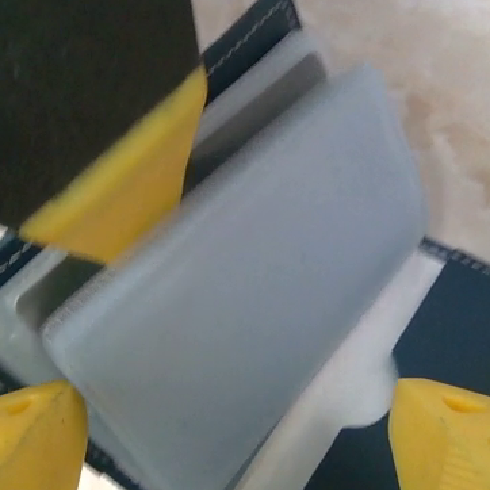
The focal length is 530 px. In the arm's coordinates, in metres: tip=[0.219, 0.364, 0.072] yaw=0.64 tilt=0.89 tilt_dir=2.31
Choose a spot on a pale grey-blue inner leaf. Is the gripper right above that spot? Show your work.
Pale grey-blue inner leaf: at (249, 307)
Where the gripper would land: (250, 413)
Error right in the image ≈ 0.002 m
Error up in the image ≈ 0.019 m
Image right, in the arm's axes = (cos(yaw), sin(yaw)) = (cos(0.64), sin(0.64)) = (0.802, 0.597)
Image up, in the arm's axes = (-sin(yaw), cos(yaw)) = (-0.597, 0.802)
Move = error right × image right + error up × image up = 0.002 × (0.802, 0.597) + 0.019 × (-0.597, 0.802) = (-0.010, 0.016) m
Target = tip + move = (0.219, 0.364) + (-0.010, 0.016) = (0.209, 0.380) m
Distance to move = √((-0.010)² + 0.016²) = 0.019 m
Lined up (within 0.02 m)? 0.019 < 0.02, so yes
